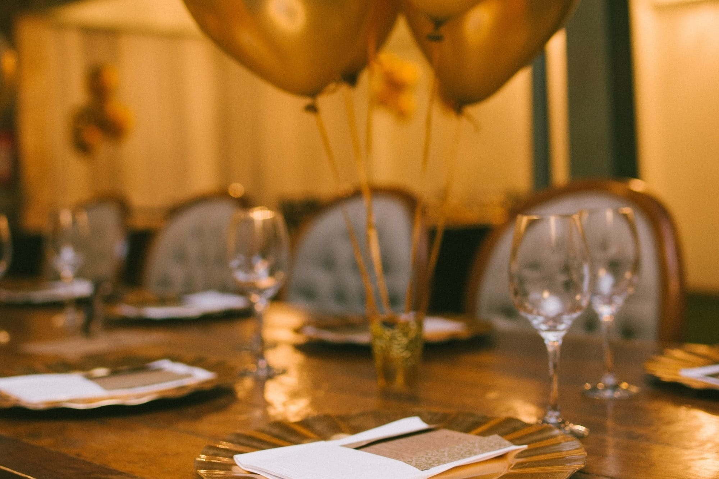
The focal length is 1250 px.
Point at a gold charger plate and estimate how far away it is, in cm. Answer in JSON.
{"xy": [362, 335], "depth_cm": 204.4}
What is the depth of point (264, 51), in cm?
175.1
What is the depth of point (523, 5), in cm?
171.1
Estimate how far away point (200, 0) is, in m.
1.722
